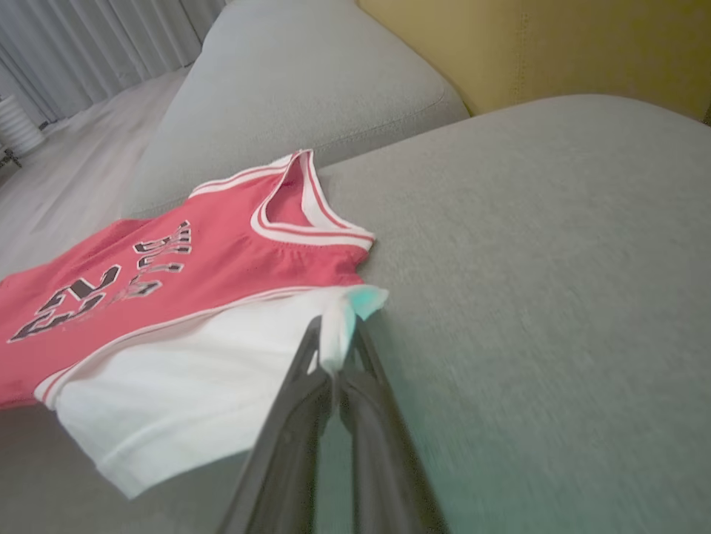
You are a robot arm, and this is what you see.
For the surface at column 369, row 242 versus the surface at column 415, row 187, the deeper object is the surface at column 415, row 187.
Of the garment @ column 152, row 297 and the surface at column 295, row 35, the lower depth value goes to the garment @ column 152, row 297.
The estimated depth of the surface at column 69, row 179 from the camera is 184.9 cm.
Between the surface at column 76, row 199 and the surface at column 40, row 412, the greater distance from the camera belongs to the surface at column 76, row 199.
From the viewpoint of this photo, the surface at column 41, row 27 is 276.8 cm away.
